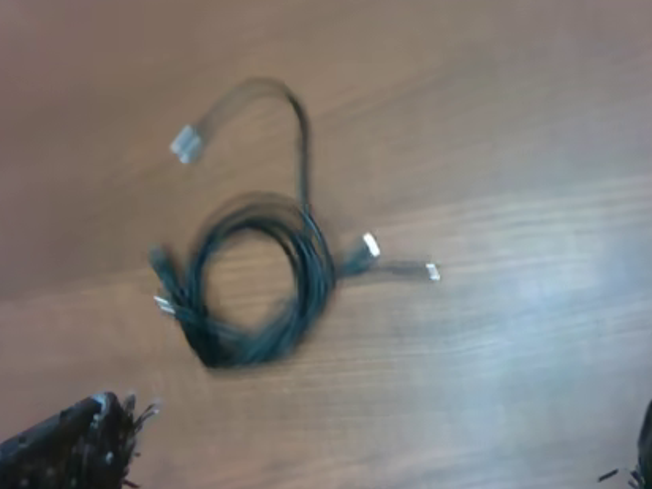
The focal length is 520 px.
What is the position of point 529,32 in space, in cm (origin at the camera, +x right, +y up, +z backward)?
(15.2, 15.9, -36.5)

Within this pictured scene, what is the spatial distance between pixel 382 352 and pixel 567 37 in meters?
0.265

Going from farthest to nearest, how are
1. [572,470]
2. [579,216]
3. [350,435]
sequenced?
[350,435]
[579,216]
[572,470]

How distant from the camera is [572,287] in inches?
12.43

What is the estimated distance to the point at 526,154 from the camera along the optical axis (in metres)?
0.347

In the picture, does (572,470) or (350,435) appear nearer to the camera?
(572,470)

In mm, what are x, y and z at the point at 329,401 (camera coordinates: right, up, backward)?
(4, -113, -376)

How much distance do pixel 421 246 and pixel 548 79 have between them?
15.1 cm

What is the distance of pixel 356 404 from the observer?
1.200ft

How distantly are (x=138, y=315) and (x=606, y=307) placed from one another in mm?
379

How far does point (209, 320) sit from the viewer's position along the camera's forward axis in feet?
1.436

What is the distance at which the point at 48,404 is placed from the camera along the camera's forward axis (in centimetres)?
49.8

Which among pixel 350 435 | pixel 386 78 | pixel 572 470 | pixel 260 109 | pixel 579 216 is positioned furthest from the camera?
pixel 260 109

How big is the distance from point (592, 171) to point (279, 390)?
0.275 metres

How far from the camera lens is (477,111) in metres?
0.370

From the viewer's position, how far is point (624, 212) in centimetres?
31.0

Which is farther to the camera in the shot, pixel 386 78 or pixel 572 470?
pixel 386 78

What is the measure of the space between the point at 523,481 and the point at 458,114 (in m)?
0.256

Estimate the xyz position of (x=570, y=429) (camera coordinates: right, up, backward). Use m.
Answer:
(0.150, -0.114, -0.300)

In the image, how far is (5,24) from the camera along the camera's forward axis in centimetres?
67.0

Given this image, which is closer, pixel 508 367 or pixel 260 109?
pixel 508 367

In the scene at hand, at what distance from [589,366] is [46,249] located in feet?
1.658

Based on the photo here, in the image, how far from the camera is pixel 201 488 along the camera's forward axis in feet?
1.339
